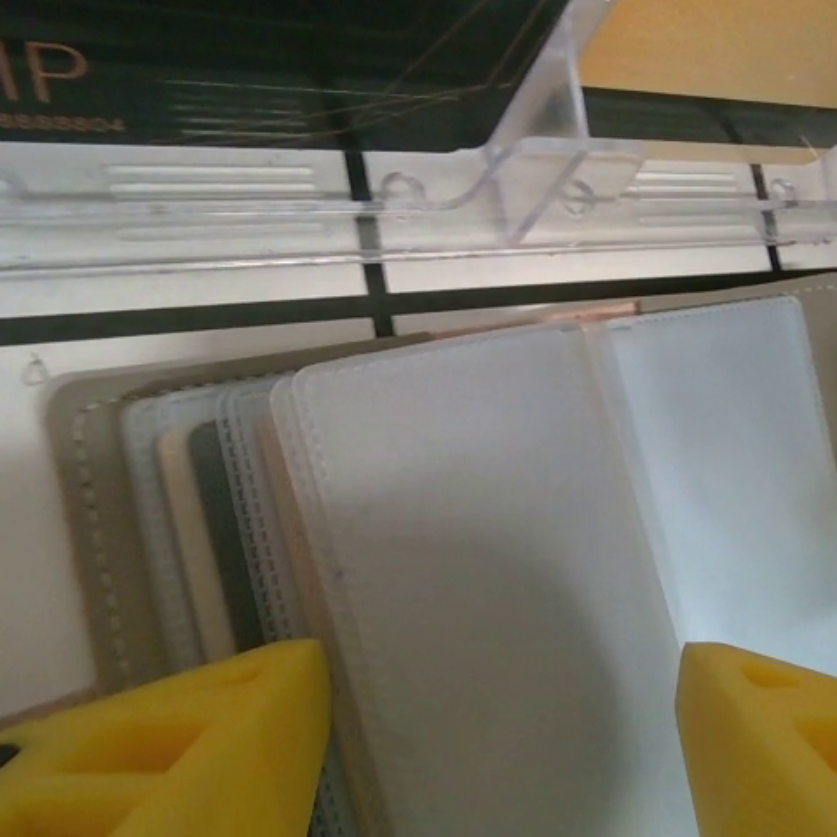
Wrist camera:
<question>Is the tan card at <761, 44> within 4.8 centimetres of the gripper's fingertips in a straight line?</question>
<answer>no</answer>
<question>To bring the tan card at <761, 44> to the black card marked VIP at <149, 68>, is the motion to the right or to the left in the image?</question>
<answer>left</answer>
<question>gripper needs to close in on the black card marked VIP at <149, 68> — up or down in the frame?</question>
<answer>up</answer>
